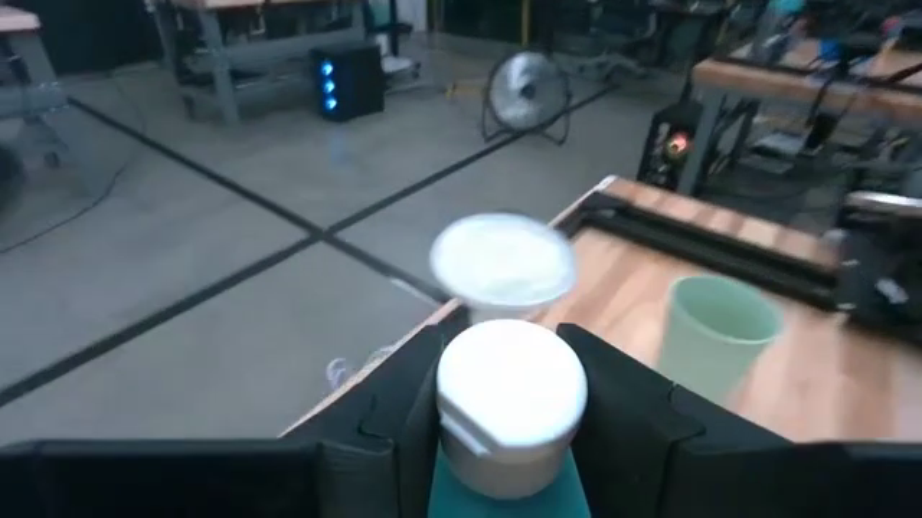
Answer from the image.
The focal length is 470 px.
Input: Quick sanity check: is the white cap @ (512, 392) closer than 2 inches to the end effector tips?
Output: yes
